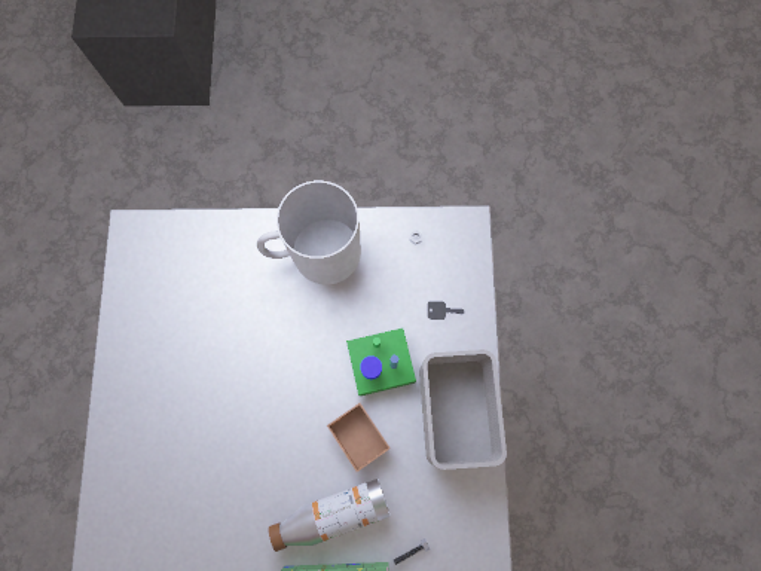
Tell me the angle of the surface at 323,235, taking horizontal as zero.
0°
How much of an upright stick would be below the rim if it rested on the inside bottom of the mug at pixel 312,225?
4.7 inches
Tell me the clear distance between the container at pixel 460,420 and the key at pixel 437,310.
2.1 inches
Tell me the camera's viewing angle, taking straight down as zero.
14°
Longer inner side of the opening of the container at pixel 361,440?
2.5 inches
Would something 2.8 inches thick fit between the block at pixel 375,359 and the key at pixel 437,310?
no
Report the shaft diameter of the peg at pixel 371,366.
1.1 inches
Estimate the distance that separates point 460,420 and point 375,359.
5.4 inches
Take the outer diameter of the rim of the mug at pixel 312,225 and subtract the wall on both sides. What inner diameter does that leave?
3.6 inches
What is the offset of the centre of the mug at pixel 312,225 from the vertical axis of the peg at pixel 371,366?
6.9 inches
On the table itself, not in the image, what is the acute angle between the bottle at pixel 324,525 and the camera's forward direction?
71°
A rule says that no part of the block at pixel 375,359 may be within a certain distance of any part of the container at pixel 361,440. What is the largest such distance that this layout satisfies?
0.4 inches
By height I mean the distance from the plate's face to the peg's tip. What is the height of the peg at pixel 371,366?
0.9 inches
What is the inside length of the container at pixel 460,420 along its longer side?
4.9 inches
